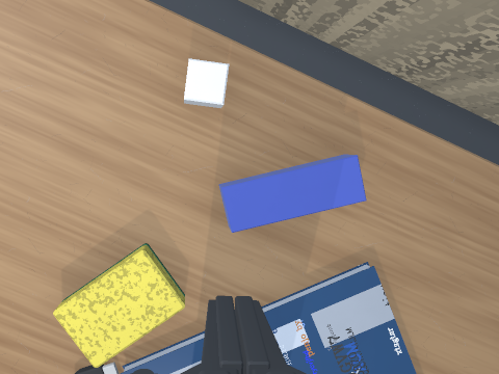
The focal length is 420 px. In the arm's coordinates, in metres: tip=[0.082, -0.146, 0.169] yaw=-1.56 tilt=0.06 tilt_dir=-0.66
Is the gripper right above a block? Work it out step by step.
Block: at (292, 192)
Spot straight below the gripper: (204, 215)
Gap right in the picture ≈ 0.068 m
Gap up in the picture ≈ 0.024 m
Picture right, in the arm's axes = (cos(yaw), sin(yaw)) = (cos(-1.56), sin(-1.56)) = (0.011, -1.000)
Picture up, in the arm's axes = (-sin(yaw), cos(yaw)) = (1.000, 0.011)
Move = gap right × picture right + gap up × picture up = 0.068 × (0.011, -1.000) + 0.024 × (1.000, 0.011) = (0.025, -0.068) m
Goal = tip + move = (0.082, -0.146) + (0.025, -0.068) = (0.107, -0.214) m
Distance to move = √(0.025² + (-0.068)²) = 0.072 m
Lined up (within 0.02 m)? 0.072 ≥ 0.02, so no
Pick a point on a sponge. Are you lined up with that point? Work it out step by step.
Sponge: at (121, 305)
Spot straight below the gripper: (204, 215)
Gap right in the picture ≈ -0.066 m
Gap up in the picture ≈ -0.069 m
Picture right, in the arm's axes = (cos(yaw), sin(yaw)) = (cos(-1.56), sin(-1.56)) = (0.011, -1.000)
Picture up, in the arm's axes = (-sin(yaw), cos(yaw)) = (1.000, 0.011)
Move = gap right × picture right + gap up × picture up = -0.066 × (0.011, -1.000) + (-0.069) × (1.000, 0.011) = (-0.070, 0.065) m
Goal = tip + move = (0.082, -0.146) + (-0.070, 0.065) = (0.012, -0.081) m
Distance to move = √((-0.070)² + 0.065²) = 0.096 m
Lined up (within 0.02 m)? 0.096 ≥ 0.02, so no
